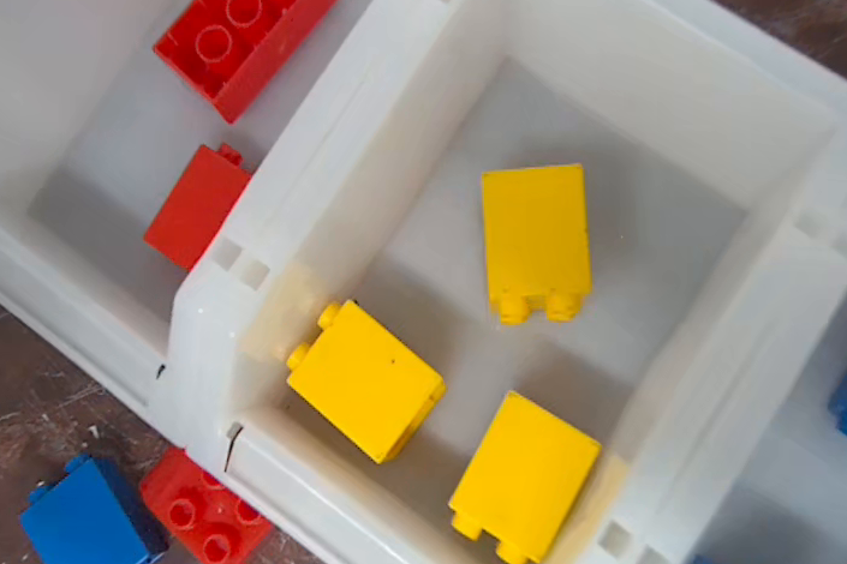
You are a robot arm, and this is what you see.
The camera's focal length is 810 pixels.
Suppose a robot labels objects in order along a horizontal pass, and the yellow lego at (359, 376) gets a later label than the yellow brick at (535, 455). Did it start at the right or left? Return JSON. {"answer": "right"}
Would pushing the yellow brick at (535, 455) to the right, as seen from the camera, move it toward the yellow lego at (359, 376)? Return JSON. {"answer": "no"}
